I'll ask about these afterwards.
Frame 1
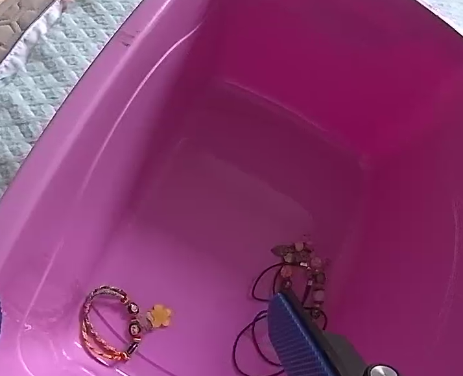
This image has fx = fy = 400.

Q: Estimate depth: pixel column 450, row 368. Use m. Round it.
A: 0.19 m.
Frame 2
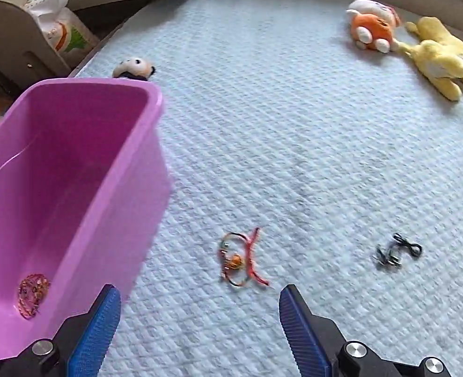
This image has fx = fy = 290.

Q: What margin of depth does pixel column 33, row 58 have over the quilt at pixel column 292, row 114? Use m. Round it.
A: 0.13 m.
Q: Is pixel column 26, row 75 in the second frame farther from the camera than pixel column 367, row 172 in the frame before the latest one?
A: Yes.
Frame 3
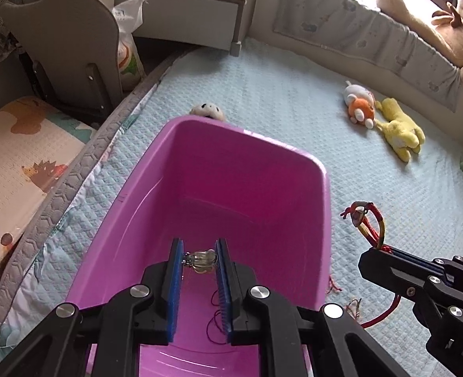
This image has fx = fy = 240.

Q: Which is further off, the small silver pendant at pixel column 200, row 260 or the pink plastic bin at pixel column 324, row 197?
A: The pink plastic bin.
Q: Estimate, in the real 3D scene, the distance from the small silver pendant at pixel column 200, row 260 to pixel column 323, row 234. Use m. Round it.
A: 0.21 m.
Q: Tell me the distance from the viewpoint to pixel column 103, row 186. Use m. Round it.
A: 0.44 m.
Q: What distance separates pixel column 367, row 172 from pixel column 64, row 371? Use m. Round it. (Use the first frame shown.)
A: 0.34 m.
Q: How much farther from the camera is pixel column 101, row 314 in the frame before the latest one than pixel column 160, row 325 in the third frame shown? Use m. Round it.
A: 0.02 m.
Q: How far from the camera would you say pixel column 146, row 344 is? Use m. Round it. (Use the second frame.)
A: 0.33 m.
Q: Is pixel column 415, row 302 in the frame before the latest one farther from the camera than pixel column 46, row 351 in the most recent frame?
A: Yes.
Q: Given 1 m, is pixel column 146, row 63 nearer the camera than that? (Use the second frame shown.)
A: Yes.
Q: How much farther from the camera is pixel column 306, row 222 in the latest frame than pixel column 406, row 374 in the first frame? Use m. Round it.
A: 0.12 m.
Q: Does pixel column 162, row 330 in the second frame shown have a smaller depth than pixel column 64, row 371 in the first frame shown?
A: No.
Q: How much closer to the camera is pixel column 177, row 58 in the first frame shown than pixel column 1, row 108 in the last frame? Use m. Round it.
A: 0.20 m.
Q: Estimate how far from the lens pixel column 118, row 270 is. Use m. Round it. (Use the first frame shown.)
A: 0.32 m.
